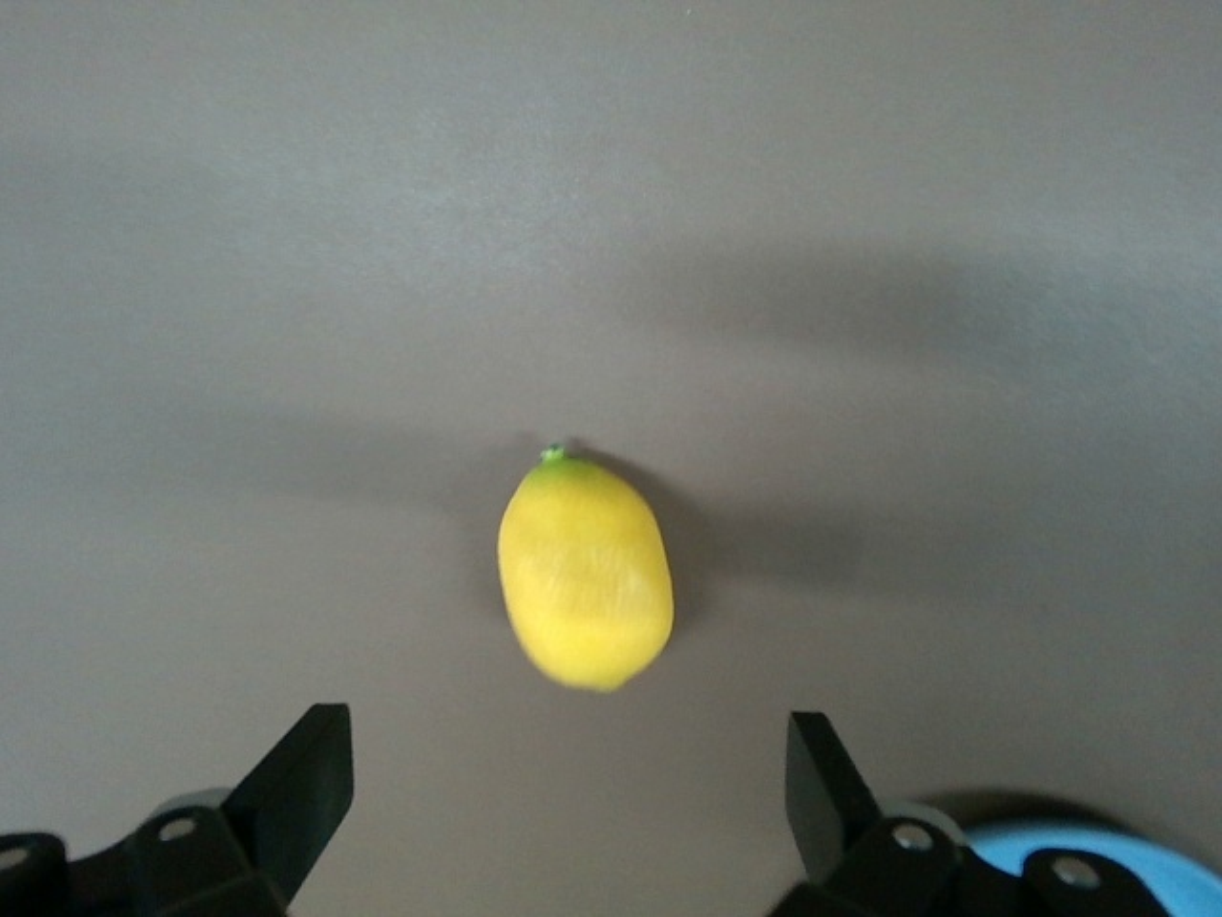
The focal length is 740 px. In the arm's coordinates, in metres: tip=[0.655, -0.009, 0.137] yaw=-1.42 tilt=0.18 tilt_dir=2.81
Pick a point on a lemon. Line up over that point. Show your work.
Lemon: at (585, 574)
Going straight down, the gripper lands at: (609, 578)
Gap right in the picture ≈ -0.008 m
Gap up in the picture ≈ 0.001 m
Picture right, in the arm's axes = (cos(yaw), sin(yaw)) = (cos(-1.42), sin(-1.42)) = (0.150, -0.989)
Picture up, in the arm's axes = (-sin(yaw), cos(yaw)) = (0.989, 0.150)
Move = gap right · picture right + gap up · picture up = -0.008 · (0.150, -0.989) + 0.001 · (0.989, 0.150) = (0.000, 0.008) m
New position = tip + move = (0.655, -0.009) + (0.000, 0.008) = (0.655, -0.001) m
Length of the move = √(0.000² + 0.008²) = 0.008 m
Lined up before the move (within 0.02 m)? 0.008 < 0.02, so yes
